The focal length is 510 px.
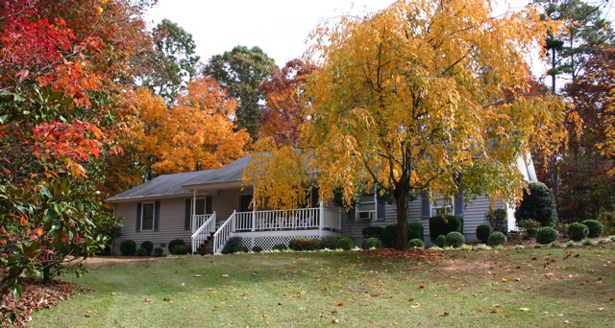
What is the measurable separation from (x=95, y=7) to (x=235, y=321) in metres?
8.03

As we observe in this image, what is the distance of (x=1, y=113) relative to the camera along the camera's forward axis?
454 centimetres

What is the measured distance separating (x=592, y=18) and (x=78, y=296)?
11.0 m

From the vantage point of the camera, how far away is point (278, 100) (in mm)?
30922

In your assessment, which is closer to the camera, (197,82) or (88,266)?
(88,266)

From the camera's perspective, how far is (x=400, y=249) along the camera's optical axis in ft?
45.1

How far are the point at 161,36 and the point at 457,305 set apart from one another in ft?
66.1

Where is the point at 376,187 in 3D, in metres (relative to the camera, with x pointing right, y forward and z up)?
(2.67, 19.67, -0.92)

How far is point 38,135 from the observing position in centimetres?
518

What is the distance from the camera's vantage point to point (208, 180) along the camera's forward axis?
72.9ft

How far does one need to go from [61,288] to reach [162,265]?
4.70 m

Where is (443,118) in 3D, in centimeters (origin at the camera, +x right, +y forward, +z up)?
(281, 1045, 94)

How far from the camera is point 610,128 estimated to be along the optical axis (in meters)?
12.4

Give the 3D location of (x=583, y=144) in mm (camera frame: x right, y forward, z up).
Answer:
(15190, 27797, 1083)

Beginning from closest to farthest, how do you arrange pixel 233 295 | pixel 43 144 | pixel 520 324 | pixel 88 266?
pixel 43 144
pixel 520 324
pixel 233 295
pixel 88 266

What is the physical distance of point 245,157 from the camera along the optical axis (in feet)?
82.4

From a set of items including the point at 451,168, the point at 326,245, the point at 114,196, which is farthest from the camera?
the point at 114,196

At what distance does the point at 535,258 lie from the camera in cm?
1189

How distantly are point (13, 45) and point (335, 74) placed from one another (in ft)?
22.0

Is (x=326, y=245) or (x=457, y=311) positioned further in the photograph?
(x=326, y=245)

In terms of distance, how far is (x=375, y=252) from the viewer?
46.6 ft

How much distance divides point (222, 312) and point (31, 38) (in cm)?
520

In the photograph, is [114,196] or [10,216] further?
[114,196]
